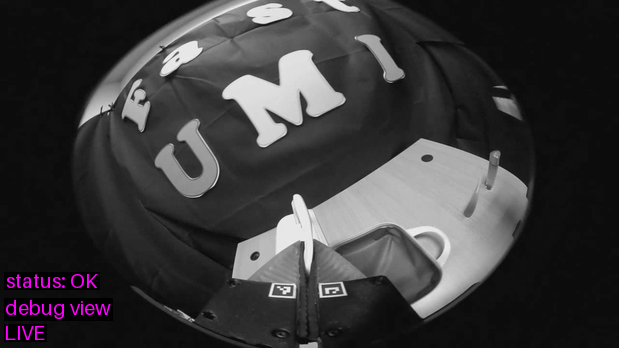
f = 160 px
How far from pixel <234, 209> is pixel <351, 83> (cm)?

67.2

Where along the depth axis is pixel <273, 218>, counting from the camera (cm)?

60.6

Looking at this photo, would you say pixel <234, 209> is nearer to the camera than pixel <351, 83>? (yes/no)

no

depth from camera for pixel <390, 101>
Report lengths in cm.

47.7

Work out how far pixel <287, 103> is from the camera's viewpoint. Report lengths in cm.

40.4

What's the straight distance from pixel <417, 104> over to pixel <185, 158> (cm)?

100.7

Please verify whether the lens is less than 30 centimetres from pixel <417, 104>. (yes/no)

no

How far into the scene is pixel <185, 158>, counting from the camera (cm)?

42.5

